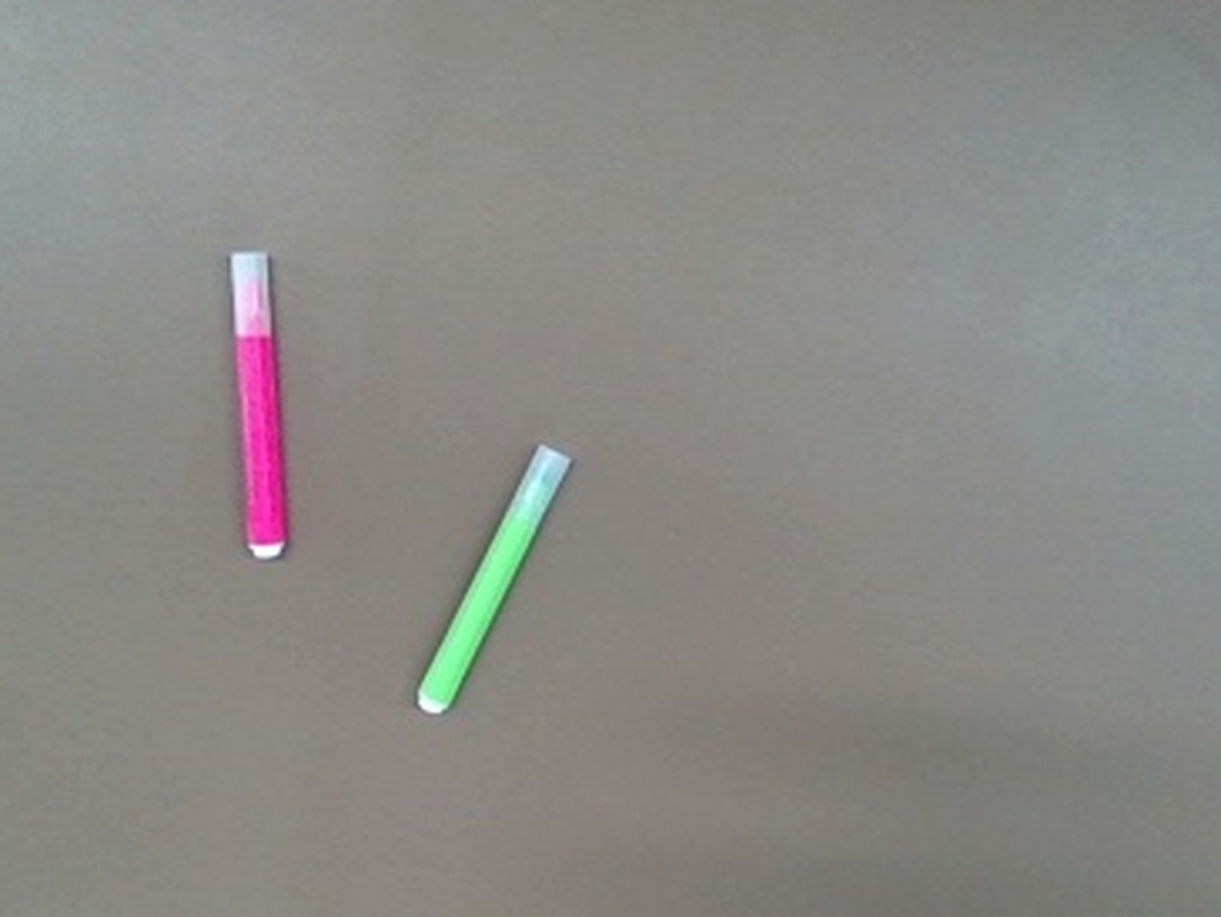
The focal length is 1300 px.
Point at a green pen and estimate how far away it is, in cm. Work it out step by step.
Location: (513, 540)
Endpoints: (427, 711), (555, 454)
Size in pixels = √((555 − 427)² + (711 − 454)²) = 287 px
Physical size ≈ 13.1 cm
Depth = focal length × physical size / size in pixels = 1300 × 13.1 / 287 = 59.3 cm
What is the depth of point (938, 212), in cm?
56.8
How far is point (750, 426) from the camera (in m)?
0.585
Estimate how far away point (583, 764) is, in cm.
61.4
